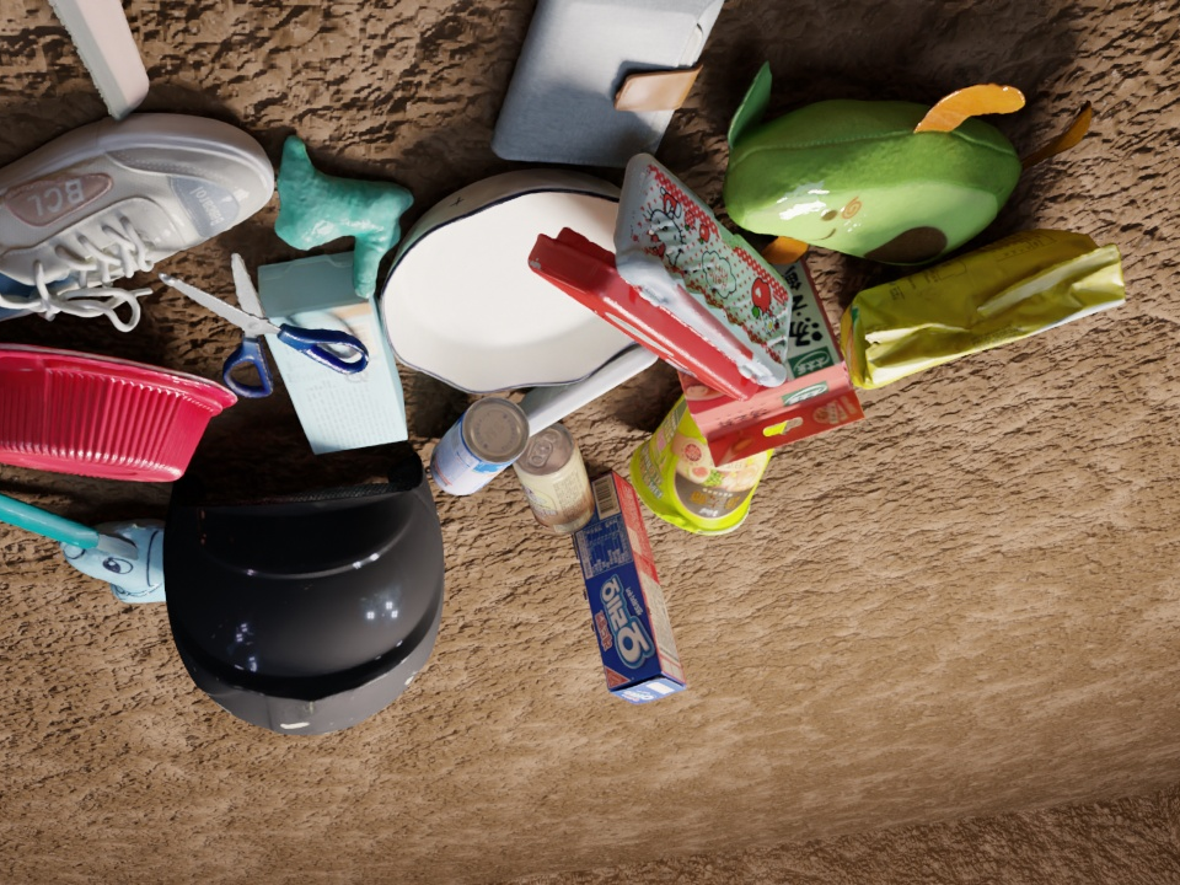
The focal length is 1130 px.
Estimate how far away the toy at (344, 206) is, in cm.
69.6
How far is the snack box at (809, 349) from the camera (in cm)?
82.3
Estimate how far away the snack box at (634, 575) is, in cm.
102.8
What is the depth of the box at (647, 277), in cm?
71.9
